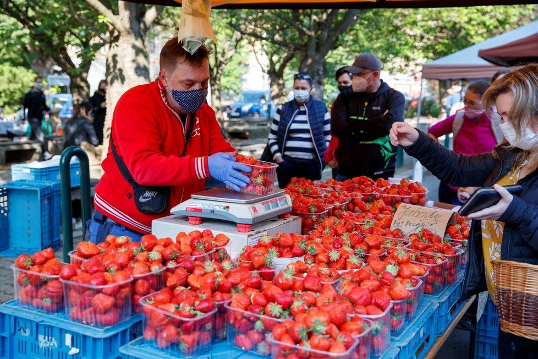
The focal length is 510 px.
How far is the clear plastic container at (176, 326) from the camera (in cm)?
191.8
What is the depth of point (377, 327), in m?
1.964
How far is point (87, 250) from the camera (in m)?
2.395
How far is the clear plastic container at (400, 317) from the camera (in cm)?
217.2
